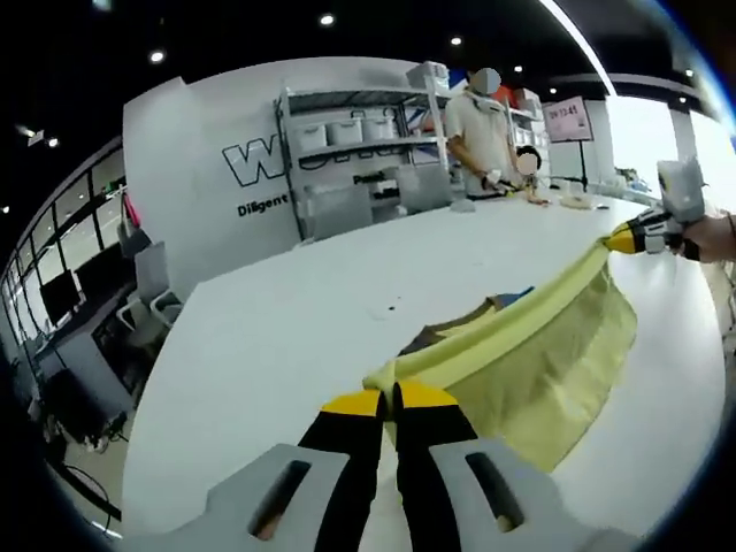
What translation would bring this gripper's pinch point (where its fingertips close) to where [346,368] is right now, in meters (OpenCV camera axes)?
(-0.031, 0.063, 0.158)

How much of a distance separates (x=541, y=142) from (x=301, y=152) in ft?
14.011

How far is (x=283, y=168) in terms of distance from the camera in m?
2.195

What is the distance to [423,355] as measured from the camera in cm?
13.1

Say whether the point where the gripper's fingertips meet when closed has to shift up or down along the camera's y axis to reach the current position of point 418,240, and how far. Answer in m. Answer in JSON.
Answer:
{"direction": "up", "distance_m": 0.150}

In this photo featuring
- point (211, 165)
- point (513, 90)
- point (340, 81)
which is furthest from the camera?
point (513, 90)

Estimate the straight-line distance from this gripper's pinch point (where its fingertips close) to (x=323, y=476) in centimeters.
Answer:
7.8

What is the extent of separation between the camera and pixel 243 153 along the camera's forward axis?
1.952m

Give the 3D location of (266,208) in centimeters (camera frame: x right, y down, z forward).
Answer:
(-108.6, -67.2, 223.3)

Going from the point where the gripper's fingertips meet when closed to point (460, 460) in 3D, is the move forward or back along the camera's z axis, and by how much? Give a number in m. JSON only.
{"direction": "back", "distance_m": 0.074}

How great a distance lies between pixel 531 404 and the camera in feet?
0.535

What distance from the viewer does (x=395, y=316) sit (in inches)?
14.47

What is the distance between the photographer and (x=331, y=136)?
1.859 m

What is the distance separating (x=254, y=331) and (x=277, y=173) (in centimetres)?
225.4

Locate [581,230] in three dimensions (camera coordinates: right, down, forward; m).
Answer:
(0.666, -0.144, 0.564)

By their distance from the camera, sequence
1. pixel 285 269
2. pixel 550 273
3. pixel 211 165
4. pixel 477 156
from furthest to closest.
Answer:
pixel 211 165
pixel 477 156
pixel 285 269
pixel 550 273

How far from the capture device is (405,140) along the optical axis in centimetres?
201.5

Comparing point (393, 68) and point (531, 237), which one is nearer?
point (531, 237)

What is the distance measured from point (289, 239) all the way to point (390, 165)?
147.7cm

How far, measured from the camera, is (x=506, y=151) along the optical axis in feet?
3.851

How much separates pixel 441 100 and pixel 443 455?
313.5 centimetres

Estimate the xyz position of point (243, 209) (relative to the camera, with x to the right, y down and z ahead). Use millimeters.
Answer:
(-1296, -650, 2116)

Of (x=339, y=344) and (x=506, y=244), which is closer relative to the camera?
(x=339, y=344)

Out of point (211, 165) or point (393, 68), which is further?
point (393, 68)

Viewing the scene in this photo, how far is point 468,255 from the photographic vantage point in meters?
0.530

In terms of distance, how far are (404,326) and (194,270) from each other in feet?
8.010

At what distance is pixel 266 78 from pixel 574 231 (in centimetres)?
290.3
